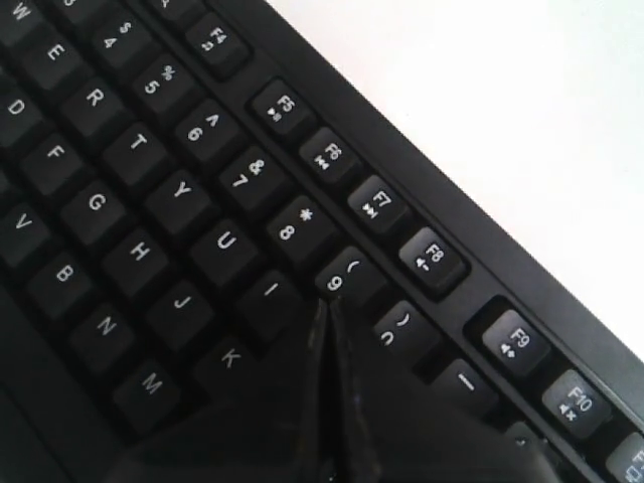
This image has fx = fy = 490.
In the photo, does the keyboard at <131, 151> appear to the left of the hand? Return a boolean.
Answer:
True
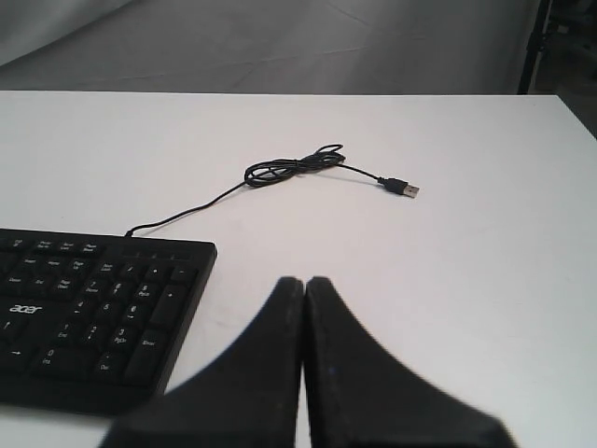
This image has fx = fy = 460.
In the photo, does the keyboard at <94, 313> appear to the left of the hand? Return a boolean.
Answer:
True
